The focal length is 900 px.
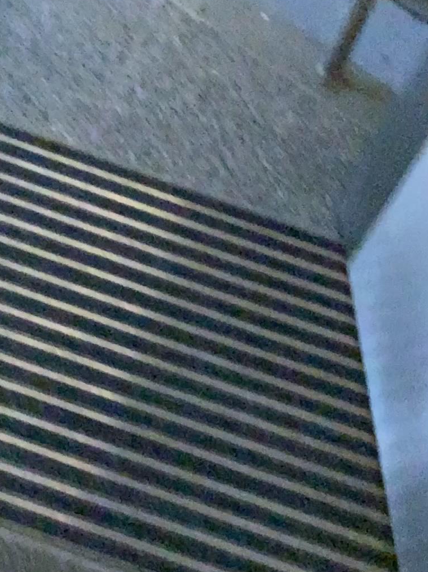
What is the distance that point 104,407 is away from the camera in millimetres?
1262

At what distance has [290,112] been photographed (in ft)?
5.51

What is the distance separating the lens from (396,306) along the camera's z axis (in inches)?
51.1

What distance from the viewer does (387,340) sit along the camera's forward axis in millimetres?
1345

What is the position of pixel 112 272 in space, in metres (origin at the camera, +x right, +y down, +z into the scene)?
(-0.16, -0.02, 1.39)

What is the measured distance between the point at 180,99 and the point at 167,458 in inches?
27.3

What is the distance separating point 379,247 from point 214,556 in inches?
21.4

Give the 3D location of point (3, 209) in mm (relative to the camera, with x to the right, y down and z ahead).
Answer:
(-333, -121, 1411)

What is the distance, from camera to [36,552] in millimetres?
1126

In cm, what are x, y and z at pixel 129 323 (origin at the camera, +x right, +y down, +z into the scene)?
(-13, 6, 135)

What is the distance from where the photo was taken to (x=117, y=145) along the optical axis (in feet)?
5.04

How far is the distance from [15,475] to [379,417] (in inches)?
21.2

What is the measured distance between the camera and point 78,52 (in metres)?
1.64

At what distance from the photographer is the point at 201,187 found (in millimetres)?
1528

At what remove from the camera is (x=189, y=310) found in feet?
4.56
